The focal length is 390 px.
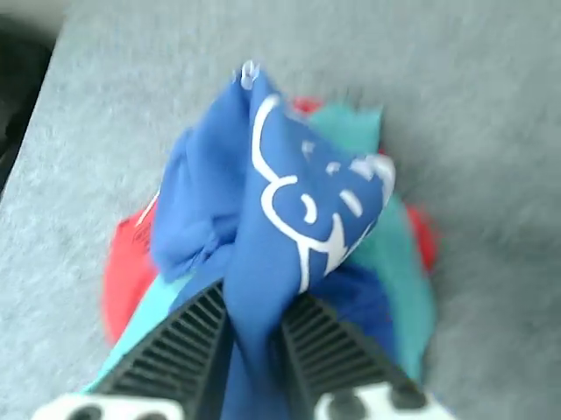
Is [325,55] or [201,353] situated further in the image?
[325,55]

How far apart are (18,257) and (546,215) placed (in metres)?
0.442

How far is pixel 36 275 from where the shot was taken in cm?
36.8

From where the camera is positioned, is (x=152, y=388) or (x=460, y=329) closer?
(x=152, y=388)

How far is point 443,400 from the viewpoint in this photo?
246 millimetres

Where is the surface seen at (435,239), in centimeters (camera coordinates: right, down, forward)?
(10.7, 1.9, 27.1)

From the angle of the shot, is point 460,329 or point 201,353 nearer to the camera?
point 201,353

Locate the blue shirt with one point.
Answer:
[298, 201]

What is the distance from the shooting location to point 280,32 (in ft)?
1.161

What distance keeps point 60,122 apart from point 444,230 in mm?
381

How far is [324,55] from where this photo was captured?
1.095ft

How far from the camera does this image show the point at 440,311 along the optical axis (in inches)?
10.22

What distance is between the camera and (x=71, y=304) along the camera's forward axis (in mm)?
348

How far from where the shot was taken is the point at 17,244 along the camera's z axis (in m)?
0.385

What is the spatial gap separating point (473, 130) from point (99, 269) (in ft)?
1.057

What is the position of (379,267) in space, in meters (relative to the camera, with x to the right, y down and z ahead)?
(0.057, 0.032, 0.227)

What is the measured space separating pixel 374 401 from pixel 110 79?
0.417m

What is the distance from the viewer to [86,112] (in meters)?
0.403
